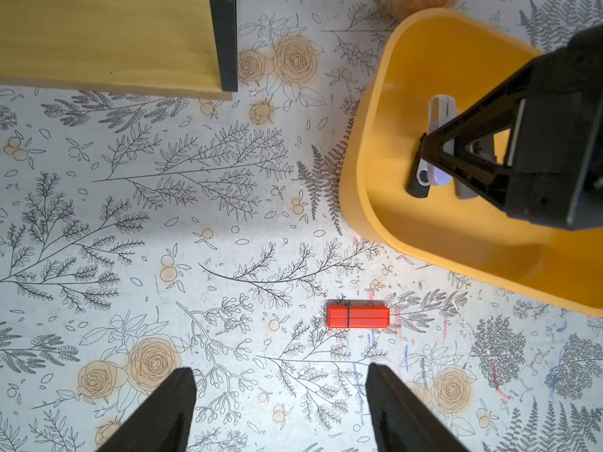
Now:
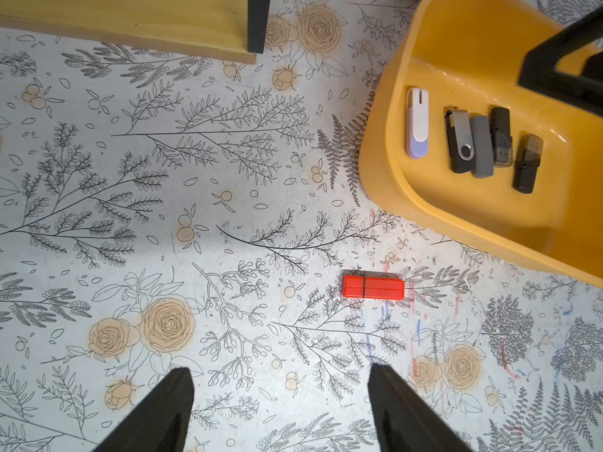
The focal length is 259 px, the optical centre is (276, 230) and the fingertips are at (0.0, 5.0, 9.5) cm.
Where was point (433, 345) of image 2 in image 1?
[421, 370]
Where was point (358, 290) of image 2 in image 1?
[342, 321]
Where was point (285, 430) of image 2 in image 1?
out of view
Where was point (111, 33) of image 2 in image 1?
[87, 82]
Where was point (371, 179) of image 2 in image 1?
[349, 212]
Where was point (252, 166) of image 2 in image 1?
[233, 202]
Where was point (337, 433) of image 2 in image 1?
out of view
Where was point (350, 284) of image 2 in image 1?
[334, 315]
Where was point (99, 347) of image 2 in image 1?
[88, 389]
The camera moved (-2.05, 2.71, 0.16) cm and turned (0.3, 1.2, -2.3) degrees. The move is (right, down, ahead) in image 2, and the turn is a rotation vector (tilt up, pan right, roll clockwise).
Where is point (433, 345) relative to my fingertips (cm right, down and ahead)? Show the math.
Same point in image 1: (421, 370)
Lens distortion: small, but non-square pixels can throw off triangulation
Estimated depth ≈ 23.3 cm
Right of the camera ≈ 14.1 cm
Down from the camera ≈ 9.7 cm
Offset = (right, down, depth) - fingertips = (14.1, 9.7, 23.3) - (0.0, 5.0, 9.5) = (14.1, 4.7, 13.8) cm
If I closed now, would that point be between the fingertips? no
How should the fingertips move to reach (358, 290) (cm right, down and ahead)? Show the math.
Same point in image 1: (342, 321)
Lens distortion: small, but non-square pixels can throw off triangulation
Estimated depth ≈ 21.6 cm
Right of the camera ≈ 6.8 cm
Down from the camera ≈ 4.7 cm
Offset = (right, down, depth) - fingertips = (6.8, 4.7, 21.6) - (0.0, 5.0, 9.5) = (6.8, -0.3, 12.1) cm
If I closed now, would that point be between the fingertips? no
